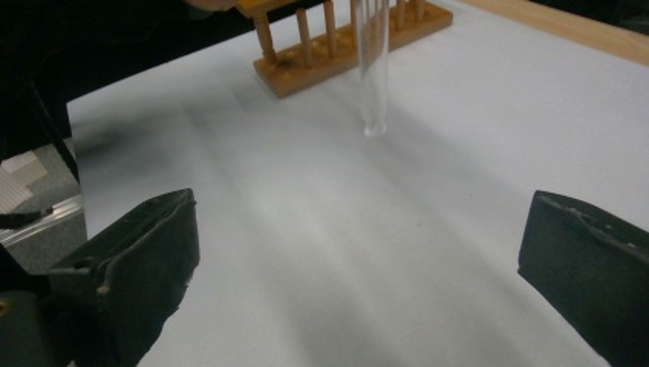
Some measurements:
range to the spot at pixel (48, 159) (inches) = 56
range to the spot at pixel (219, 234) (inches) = 10
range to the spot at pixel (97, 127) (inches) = 14
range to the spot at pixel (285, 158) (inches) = 12
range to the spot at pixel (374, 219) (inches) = 9
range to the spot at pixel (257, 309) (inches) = 8
